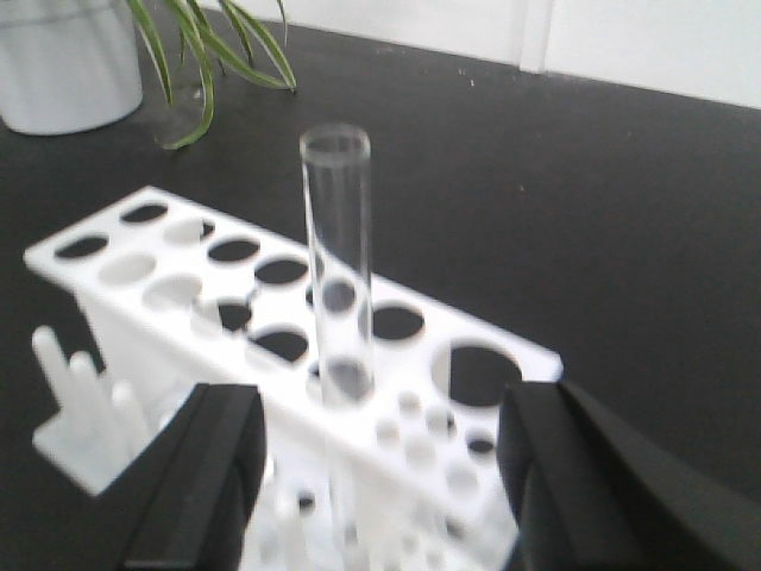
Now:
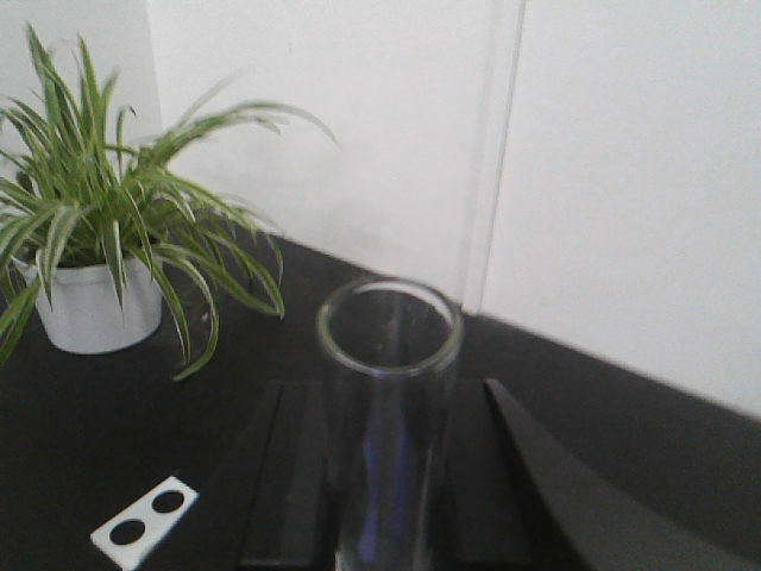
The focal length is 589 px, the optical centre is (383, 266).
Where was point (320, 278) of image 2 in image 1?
[336, 55]
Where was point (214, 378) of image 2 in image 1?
[215, 150]
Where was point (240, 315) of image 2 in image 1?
[241, 92]
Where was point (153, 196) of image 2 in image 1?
out of view
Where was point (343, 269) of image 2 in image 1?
[363, 45]
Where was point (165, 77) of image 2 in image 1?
out of view
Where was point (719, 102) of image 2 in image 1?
out of view
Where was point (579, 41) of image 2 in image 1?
out of view
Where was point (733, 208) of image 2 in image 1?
out of view
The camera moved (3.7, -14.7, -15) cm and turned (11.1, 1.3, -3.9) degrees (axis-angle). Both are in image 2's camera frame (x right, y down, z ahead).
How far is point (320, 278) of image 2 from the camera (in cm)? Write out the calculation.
Match in image 1: (336, 55)
Lens distortion: small
With the camera's turn undone = (336, 55) rotated by (-11.1, -1.3, 3.9) degrees = (335, 174)
Parallax in y = 174 - 278 = -104 px
Pixels from centre = 174 - 266 = -92 px
Depth = (focal length · move down - pixels from centre · move ahead) / parallax = (589 · (-14.7) - (-92) · (-15)) / (-104) = (-8658.3 - 1380) / (-104) = -10038.3 / (-104) = 96.5 cm
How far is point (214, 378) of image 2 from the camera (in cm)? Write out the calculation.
Match in image 1: (215, 150)
Lens distortion: small
With the camera's turn undone = (215, 150) rotated by (-11.1, -1.3, 3.9) degrees = (208, 254)
Parallax in y = 254 - 378 = -124 px
Pixels from centre = 254 - 266 = -12 px
Depth = (focal length · move down - pixels from centre · move ahead) / parallax = (589 · (-14.7) - (-12) · (-15)) / (-124) = (-8658.3 - 180) / (-124) = -8838.3 / (-124) = 71.3 cm
